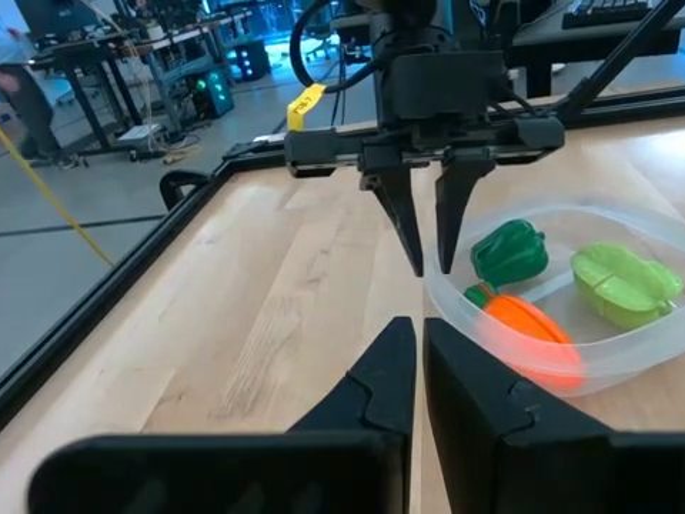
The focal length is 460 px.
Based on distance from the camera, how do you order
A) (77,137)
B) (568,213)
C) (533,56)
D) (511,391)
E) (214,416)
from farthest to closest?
(77,137) > (533,56) > (568,213) > (214,416) > (511,391)

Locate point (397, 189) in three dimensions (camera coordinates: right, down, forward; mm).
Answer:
(36, -44, 300)

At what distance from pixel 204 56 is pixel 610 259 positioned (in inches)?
173.11

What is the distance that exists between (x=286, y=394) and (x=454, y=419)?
25.8cm

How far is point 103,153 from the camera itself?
4.01 meters

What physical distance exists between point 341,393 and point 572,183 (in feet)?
1.64

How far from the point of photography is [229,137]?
3466 millimetres

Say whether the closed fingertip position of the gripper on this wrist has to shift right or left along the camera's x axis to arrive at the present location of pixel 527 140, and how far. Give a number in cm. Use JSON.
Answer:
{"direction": "right", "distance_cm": 10.1}

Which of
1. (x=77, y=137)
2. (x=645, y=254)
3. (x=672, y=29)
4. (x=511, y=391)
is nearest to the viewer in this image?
(x=511, y=391)

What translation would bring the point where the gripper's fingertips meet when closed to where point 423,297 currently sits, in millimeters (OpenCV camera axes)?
(48, 13, 270)

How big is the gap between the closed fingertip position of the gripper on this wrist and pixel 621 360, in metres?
0.20

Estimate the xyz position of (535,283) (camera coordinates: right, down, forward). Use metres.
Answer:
(0.154, 0.021, 0.357)

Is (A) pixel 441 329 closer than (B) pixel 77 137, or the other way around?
(A) pixel 441 329

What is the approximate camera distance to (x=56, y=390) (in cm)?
38.0

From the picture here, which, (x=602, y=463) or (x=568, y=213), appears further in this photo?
(x=568, y=213)

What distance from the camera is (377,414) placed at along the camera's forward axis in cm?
6.3

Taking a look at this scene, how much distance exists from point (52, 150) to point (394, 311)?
4349 mm

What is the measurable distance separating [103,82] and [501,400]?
171.76 inches

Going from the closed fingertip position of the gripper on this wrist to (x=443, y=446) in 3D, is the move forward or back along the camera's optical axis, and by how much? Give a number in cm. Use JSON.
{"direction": "back", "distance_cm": 2.1}

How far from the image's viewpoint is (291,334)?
0.37 metres

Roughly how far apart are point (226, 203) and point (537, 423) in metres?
0.62

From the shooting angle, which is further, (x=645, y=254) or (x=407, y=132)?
(x=645, y=254)

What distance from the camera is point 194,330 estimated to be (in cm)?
40.9

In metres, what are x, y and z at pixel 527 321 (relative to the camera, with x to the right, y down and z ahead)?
(0.114, 0.040, 0.275)

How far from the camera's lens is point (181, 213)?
2.002 feet

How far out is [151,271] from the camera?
519 mm

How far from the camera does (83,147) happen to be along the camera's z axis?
3.95 meters
